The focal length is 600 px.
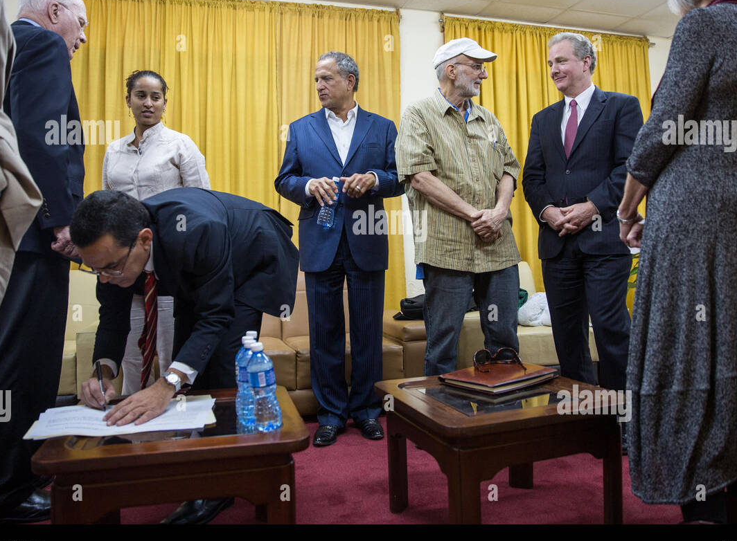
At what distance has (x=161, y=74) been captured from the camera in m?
3.92

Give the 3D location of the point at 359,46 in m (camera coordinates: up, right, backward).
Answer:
(1.60, -0.06, -4.22)

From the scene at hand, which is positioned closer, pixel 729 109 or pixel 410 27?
pixel 729 109

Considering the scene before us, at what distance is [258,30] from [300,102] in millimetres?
559

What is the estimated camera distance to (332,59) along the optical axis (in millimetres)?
2511

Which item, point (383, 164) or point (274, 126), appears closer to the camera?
point (383, 164)

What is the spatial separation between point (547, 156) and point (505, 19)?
2757 mm

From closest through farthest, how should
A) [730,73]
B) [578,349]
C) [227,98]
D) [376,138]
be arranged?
1. [730,73]
2. [578,349]
3. [376,138]
4. [227,98]

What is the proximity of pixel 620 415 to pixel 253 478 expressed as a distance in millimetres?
800

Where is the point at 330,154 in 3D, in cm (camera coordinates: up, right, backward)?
(50, -16, -257)

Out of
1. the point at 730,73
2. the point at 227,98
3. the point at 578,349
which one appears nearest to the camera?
the point at 730,73

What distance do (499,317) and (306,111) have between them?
2434 mm

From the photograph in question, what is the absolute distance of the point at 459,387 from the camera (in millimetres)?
1516

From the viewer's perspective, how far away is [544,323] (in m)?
3.34

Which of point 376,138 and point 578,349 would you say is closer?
point 578,349

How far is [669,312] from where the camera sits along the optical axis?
1.17m

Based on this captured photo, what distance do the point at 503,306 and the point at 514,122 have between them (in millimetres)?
2701

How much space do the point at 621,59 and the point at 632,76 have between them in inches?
6.6

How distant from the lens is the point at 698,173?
1.17 m

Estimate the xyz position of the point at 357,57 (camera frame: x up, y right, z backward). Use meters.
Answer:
(1.52, -0.08, -4.22)

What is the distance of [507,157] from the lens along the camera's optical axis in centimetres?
247

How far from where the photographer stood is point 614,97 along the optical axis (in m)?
2.20

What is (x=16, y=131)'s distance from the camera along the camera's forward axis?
1594 millimetres
